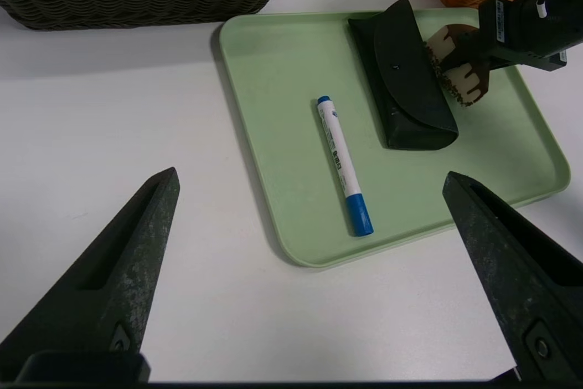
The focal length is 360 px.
In image coordinates, is the smooth green tray at (291, 60) located right or left of the brown basket at (47, 10)?
Answer:
Right
To end up at the black pouch at (412, 104), should the brown basket at (47, 10) be nudged left or right?
Answer:
Right
Is the black pouch at (412, 104) more than 5 centimeters wide?
Answer:
Yep
To get the black pouch at (412, 104) onto the brown basket at (47, 10), is the required image direction down or up?
Answer:
Up
